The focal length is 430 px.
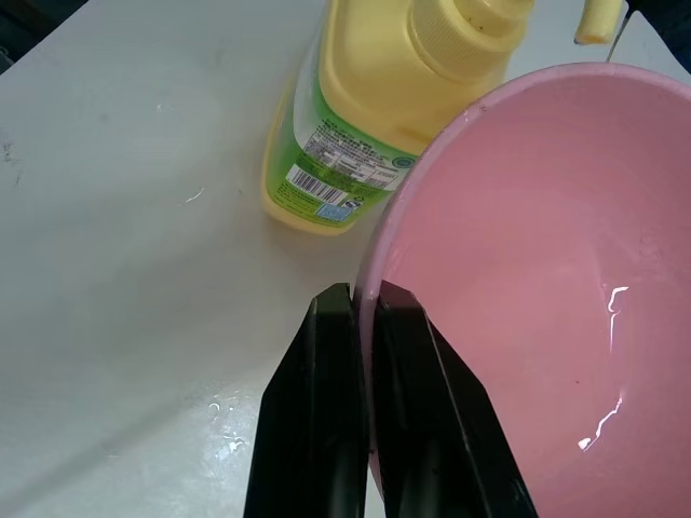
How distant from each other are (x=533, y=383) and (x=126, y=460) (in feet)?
0.69

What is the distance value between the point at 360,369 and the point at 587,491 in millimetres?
122

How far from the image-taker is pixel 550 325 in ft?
0.47

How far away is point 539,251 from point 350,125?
76 mm

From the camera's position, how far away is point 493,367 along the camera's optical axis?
5.46 inches

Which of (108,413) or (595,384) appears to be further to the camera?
(108,413)

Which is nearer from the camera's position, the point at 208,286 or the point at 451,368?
the point at 451,368

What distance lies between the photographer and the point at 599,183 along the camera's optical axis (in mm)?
137

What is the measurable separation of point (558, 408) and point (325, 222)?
0.446ft

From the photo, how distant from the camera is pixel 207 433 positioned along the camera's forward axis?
24.2 cm

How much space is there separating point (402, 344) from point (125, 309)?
216mm

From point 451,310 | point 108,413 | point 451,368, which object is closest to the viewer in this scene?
point 451,368

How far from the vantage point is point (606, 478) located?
14.2 centimetres

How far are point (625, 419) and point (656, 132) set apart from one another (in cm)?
9.8

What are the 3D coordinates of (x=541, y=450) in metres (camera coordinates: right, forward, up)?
(0.067, 0.141, -0.064)

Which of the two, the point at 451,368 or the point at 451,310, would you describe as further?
the point at 451,310

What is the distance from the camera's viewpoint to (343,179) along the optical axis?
0.582ft

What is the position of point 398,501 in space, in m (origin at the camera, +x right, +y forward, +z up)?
(0.009, 0.065, -0.038)

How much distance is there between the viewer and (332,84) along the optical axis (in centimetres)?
13.7

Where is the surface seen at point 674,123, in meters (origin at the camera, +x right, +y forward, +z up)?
(0.091, 0.114, 0.037)

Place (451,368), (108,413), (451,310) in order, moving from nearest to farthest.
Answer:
(451,368) → (451,310) → (108,413)

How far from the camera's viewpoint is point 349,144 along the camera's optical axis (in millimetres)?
154

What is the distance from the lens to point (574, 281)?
14.7 cm
